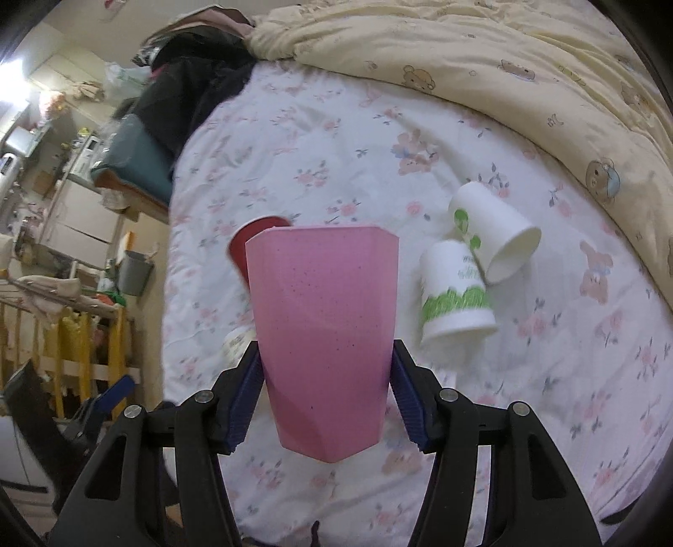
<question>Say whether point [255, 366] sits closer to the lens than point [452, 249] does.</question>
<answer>yes</answer>
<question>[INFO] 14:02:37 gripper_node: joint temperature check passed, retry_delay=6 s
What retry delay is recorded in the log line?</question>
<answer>The recorded retry delay is 6 s.</answer>
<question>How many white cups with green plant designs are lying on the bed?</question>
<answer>Two.</answer>
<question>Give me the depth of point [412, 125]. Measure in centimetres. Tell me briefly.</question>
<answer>Roughly 30.0 centimetres.</answer>
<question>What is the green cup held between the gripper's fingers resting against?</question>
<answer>The held cup is pink, not green; the gripper's fingers hold it.</answer>
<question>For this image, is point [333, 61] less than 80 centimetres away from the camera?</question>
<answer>yes</answer>
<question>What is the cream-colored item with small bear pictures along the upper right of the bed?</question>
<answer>A blanket or quilt.</answer>
